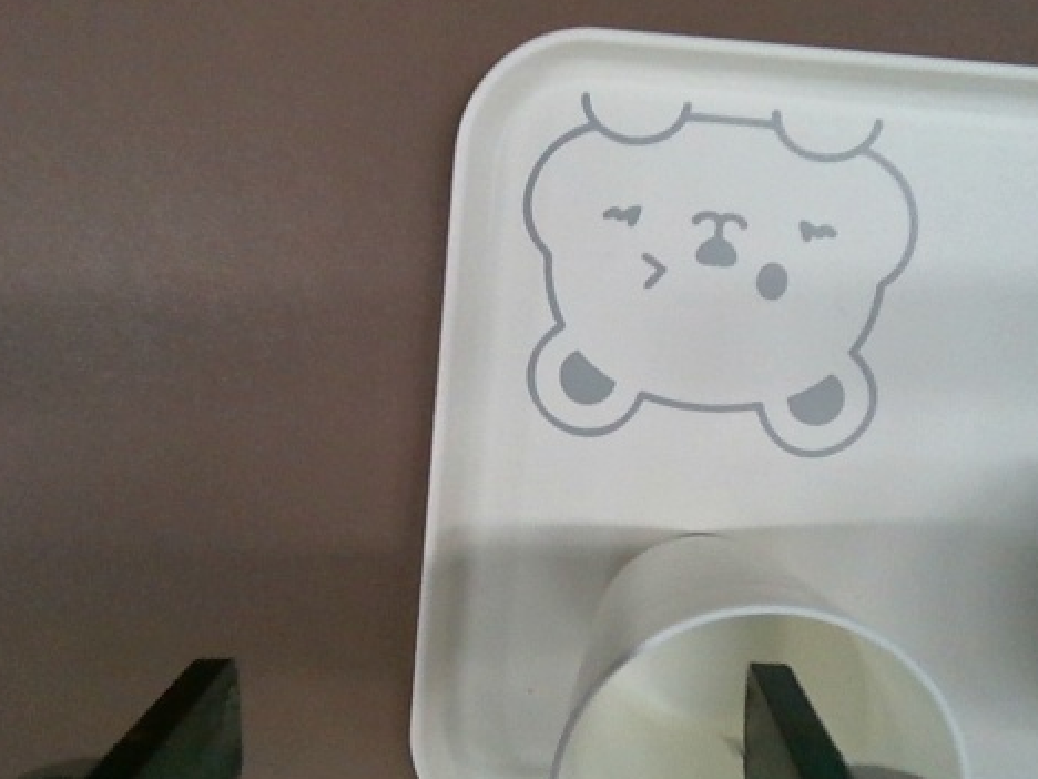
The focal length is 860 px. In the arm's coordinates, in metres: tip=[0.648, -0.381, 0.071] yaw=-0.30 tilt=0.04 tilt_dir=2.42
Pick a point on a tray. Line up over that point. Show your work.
Tray: pixel (1028, 287)
Spot straight below the gripper: (519, 588)
Gap right in the image ≈ 0.136 m
Gap up in the image ≈ 0.081 m
Image right, in the arm's axes = (cos(yaw), sin(yaw)) = (cos(-0.30), sin(-0.30)) = (0.955, -0.296)
Image up, in the arm's axes = (-sin(yaw), cos(yaw)) = (0.296, 0.955)
Move = gap right × image right + gap up × image up = 0.136 × (0.955, -0.296) + 0.081 × (0.296, 0.955) = (0.154, 0.037) m
Target = tip + move = (0.648, -0.381) + (0.154, 0.037) = (0.802, -0.344) m
Length of the move = √(0.154² + 0.037²) = 0.158 m
Lined up already (within 0.02 m)? 0.158 ≥ 0.02, so no
